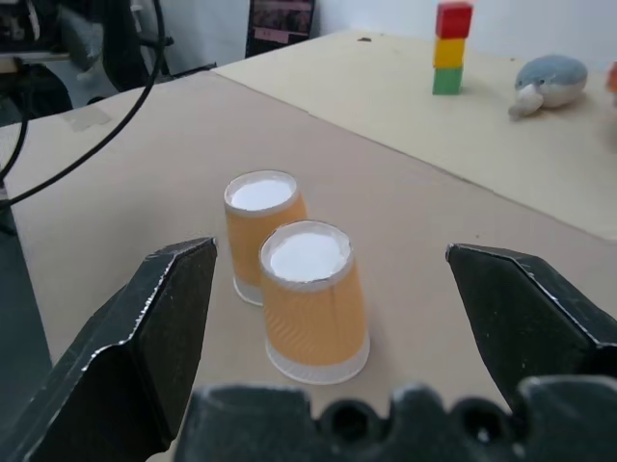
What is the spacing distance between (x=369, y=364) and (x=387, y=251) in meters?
0.111

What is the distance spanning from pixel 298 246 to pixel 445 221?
0.189 meters

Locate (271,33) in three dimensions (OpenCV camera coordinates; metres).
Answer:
(-0.099, -0.583, 1.158)

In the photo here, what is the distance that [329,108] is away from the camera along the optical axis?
1.923ft

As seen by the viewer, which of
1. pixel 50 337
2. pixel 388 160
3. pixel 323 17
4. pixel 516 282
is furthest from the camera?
pixel 323 17

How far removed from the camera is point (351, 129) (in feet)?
1.711

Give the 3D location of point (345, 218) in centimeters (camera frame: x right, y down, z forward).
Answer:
(4.0, -0.8, 37.0)

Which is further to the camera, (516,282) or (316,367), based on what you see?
(316,367)

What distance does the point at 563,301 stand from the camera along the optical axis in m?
0.064

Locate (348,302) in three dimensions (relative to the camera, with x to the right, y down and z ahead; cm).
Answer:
(2.5, 4.4, 21.9)

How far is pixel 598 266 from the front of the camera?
29.2cm

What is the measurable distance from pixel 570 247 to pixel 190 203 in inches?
14.03

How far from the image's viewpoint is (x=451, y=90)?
0.571 m

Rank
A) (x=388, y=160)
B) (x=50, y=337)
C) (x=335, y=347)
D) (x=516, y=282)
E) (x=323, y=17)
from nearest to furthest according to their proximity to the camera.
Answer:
1. (x=516, y=282)
2. (x=335, y=347)
3. (x=50, y=337)
4. (x=388, y=160)
5. (x=323, y=17)

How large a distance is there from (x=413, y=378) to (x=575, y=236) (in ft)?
0.658

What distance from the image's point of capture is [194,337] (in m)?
0.080

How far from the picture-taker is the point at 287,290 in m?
0.209

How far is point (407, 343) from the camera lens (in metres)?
0.257

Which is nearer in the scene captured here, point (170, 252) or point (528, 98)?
point (170, 252)

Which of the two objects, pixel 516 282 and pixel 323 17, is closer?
pixel 516 282

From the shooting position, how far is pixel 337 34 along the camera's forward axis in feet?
3.061

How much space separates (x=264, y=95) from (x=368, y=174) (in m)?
0.313

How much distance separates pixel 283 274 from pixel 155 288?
143mm
